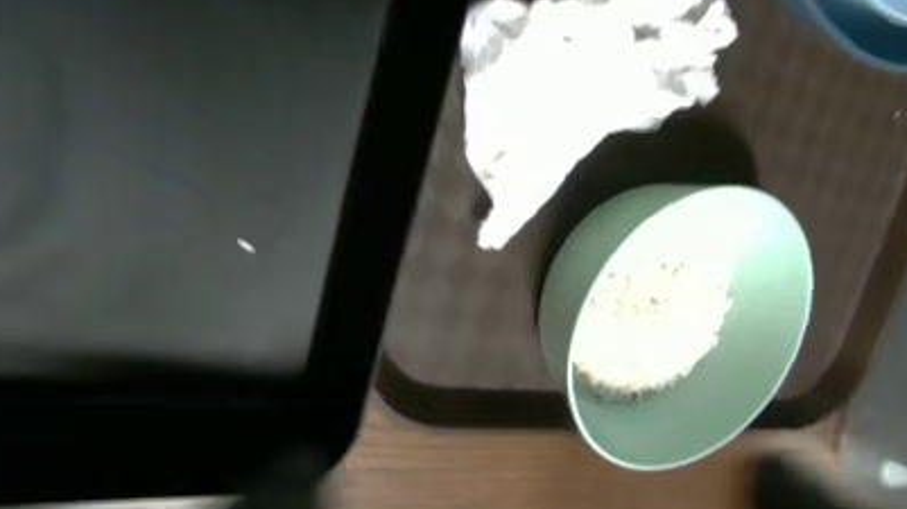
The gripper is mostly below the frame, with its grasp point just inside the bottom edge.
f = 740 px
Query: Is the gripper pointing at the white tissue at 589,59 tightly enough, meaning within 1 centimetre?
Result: no
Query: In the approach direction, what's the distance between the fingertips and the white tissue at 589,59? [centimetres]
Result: 17.6
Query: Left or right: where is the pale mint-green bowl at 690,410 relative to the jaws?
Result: right
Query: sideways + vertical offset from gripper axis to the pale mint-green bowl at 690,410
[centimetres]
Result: right: 7.1; down: 14.5
